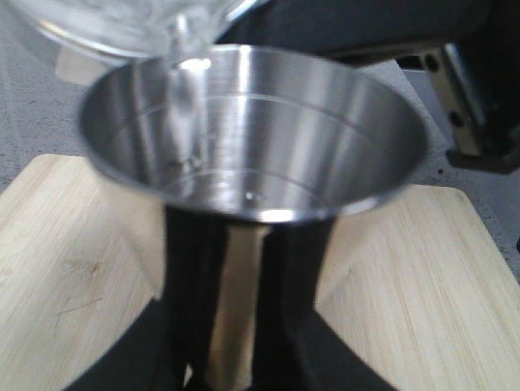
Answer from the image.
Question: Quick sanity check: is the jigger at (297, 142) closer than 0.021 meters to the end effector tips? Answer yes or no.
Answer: No

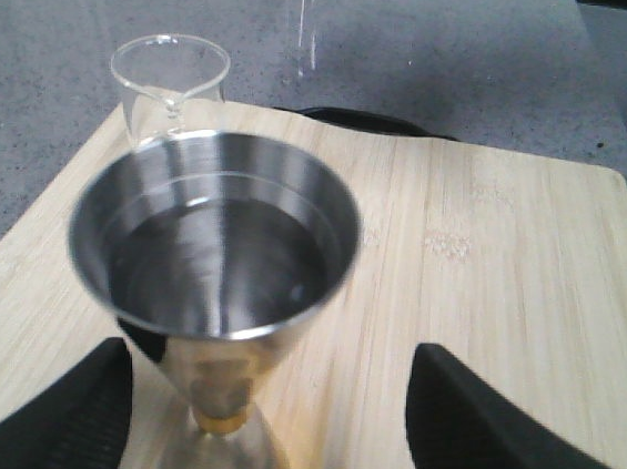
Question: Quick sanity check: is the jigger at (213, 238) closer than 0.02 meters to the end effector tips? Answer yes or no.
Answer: No

